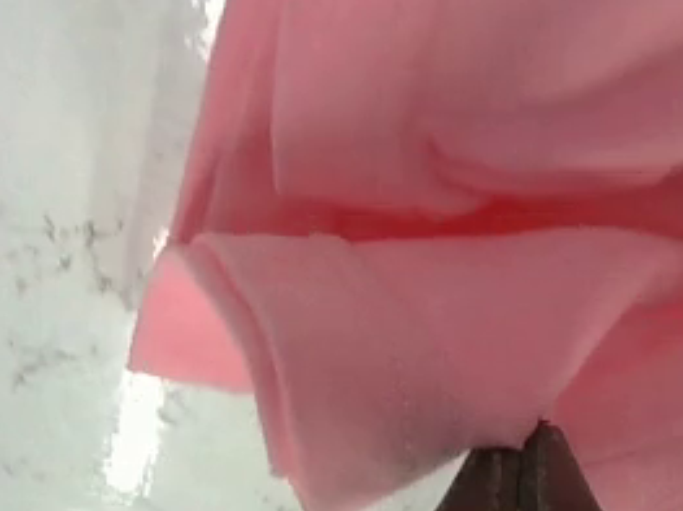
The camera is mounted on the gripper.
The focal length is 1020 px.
What's the camera's distance to the surface at x=434, y=84? Round it. approximately 16 cm
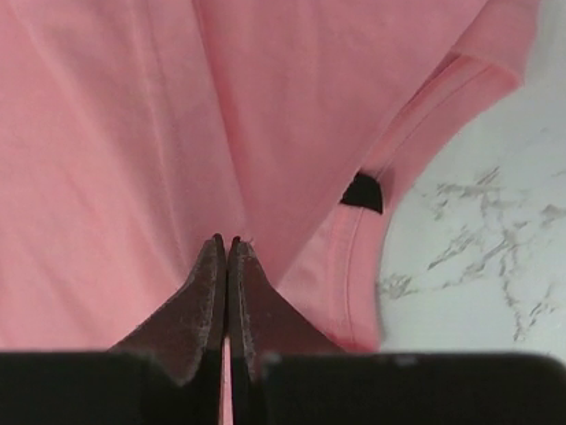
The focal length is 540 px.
What's the camera's distance to the surface at x=214, y=151? Round it. approximately 23 cm
